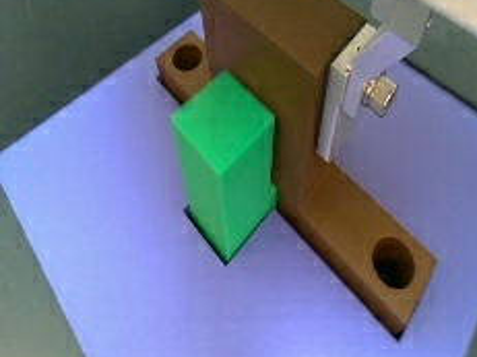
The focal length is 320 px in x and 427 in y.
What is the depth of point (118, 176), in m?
0.179
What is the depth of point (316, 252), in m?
0.168
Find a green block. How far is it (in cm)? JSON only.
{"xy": [224, 135], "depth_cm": 12.6}
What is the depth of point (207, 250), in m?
0.160
